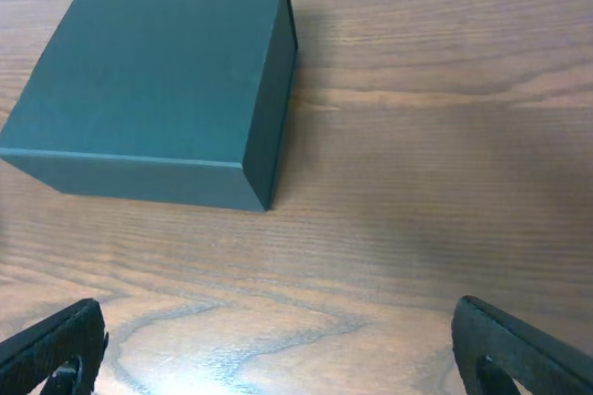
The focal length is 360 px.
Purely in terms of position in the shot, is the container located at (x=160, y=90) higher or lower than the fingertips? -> higher
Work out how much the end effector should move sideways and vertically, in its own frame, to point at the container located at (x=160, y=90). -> 8.3 centimeters to the left; 3.1 centimeters up
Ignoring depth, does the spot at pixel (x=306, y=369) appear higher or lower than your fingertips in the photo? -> lower
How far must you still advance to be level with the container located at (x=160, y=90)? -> 19.4 centimeters
